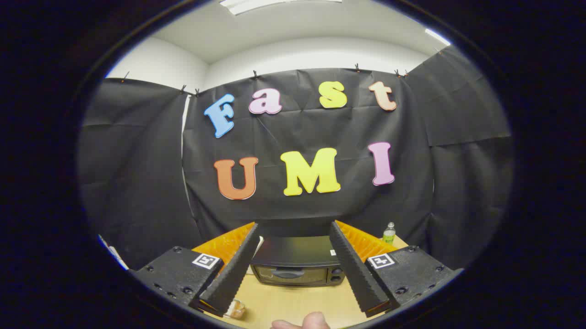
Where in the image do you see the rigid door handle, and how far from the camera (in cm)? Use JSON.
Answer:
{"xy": [281, 273], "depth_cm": 37.7}

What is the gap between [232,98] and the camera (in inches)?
37.18

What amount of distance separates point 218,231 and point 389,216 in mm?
1219

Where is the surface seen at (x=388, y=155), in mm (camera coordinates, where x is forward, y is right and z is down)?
(849, 611, -90)

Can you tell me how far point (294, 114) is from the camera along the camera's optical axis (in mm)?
921

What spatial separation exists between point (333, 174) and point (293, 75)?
2.983ft

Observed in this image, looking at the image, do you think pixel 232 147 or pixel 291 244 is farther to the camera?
pixel 232 147

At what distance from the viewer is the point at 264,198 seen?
2.896 ft

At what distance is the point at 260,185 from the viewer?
89.4 centimetres

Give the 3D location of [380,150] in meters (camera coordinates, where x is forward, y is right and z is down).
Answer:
(0.857, 0.551, -0.130)

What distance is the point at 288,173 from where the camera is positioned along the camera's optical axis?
90.4 centimetres

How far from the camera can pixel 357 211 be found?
0.840 metres

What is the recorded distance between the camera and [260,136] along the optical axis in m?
0.923

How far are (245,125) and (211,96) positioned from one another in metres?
0.546

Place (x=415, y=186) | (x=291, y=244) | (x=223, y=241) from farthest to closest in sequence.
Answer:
(x=415, y=186), (x=291, y=244), (x=223, y=241)

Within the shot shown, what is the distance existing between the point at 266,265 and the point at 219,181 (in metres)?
0.706

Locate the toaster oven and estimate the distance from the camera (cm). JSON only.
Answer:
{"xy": [297, 265], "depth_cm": 39.0}

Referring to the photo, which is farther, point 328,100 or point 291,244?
point 328,100

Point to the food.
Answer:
(236, 310)

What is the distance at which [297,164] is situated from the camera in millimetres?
907
